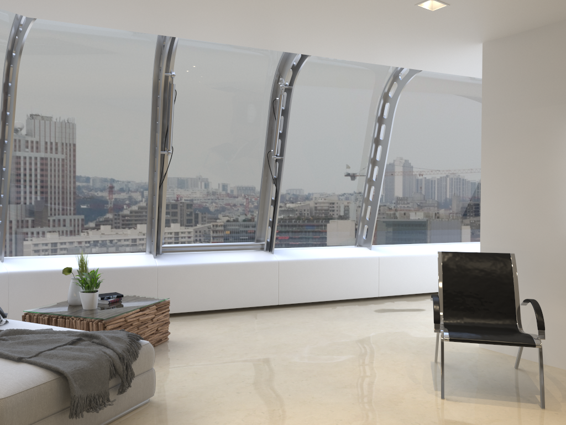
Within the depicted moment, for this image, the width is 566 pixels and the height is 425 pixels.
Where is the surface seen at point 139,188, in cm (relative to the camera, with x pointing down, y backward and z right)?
(-29, -595, -174)

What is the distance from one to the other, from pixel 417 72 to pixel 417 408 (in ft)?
14.0

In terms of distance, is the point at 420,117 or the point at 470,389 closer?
the point at 470,389

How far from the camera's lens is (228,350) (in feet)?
15.0

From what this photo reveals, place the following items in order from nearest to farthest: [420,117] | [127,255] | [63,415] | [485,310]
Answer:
[63,415] → [485,310] → [127,255] → [420,117]

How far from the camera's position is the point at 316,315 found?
6035 millimetres

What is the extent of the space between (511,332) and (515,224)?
4.01 ft

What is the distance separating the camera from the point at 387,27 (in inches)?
168

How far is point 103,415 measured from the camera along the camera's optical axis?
2.94 meters

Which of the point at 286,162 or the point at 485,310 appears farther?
the point at 286,162

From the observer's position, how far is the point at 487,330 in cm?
376

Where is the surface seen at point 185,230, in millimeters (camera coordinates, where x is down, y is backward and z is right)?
(232, -6329, -1260)

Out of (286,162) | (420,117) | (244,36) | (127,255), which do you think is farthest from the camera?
(420,117)

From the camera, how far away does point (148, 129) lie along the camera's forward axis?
579cm

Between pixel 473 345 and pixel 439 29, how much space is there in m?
2.97

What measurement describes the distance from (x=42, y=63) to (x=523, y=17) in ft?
15.2

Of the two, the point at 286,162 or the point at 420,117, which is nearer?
the point at 286,162

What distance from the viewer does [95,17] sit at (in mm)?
4067

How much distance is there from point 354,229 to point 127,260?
3291 millimetres

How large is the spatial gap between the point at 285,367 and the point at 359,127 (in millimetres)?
3827

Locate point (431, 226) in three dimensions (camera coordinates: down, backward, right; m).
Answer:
(0.23, -7.85, 2.38)

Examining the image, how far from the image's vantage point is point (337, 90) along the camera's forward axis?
256 inches

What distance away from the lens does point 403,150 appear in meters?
7.21
